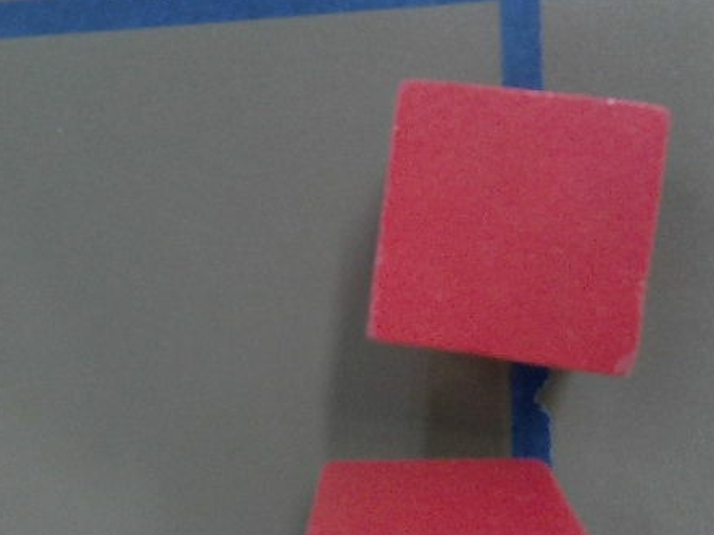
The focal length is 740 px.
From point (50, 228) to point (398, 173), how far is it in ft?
0.366

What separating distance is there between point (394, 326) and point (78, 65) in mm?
120

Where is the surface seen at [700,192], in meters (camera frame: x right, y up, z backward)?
(0.085, 0.019, -0.182)

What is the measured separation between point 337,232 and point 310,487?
6.8 cm

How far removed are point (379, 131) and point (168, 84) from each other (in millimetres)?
58

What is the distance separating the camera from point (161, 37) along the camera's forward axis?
0.198m

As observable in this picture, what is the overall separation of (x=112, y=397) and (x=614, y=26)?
16.3 cm

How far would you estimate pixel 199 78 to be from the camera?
0.647ft

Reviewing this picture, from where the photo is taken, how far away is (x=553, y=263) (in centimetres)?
13.7

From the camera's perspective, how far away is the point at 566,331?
5.39 inches

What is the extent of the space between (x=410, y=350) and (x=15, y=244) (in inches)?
4.39

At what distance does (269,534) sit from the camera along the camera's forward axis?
0.654 feet

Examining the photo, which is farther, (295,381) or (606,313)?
(295,381)

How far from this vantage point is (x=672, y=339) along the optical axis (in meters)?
0.184

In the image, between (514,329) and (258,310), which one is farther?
(258,310)

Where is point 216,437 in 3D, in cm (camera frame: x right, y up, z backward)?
(-3.8, -4.6, -20.0)

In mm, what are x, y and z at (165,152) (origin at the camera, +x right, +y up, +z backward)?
(-51, 31, -199)

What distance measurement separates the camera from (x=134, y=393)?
203 mm

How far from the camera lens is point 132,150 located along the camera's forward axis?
7.89 inches

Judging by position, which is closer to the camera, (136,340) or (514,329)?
(514,329)

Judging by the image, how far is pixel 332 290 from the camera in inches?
7.67
